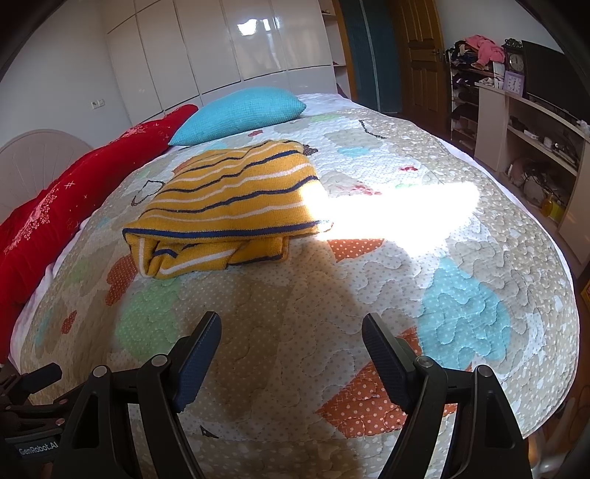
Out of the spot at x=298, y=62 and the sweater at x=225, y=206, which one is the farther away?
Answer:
spot at x=298, y=62
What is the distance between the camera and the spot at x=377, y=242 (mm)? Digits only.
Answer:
192
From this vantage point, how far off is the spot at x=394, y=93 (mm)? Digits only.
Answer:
2331
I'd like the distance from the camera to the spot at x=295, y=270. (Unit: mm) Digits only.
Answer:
190
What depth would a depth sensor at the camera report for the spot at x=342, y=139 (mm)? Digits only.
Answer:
391
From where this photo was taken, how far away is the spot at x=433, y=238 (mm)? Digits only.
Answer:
180
